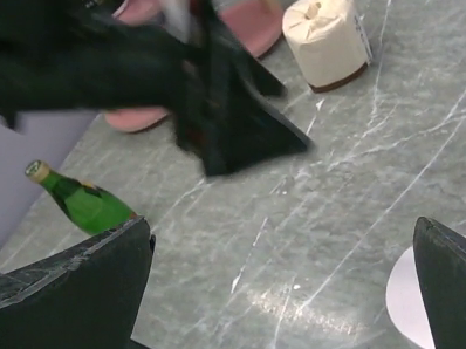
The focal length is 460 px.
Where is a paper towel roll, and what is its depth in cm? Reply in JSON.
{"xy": [323, 28], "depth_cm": 63.9}
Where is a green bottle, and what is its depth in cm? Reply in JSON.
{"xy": [91, 206], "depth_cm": 63.9}
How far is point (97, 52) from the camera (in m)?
0.280
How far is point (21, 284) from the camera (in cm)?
8.8
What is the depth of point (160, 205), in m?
0.731
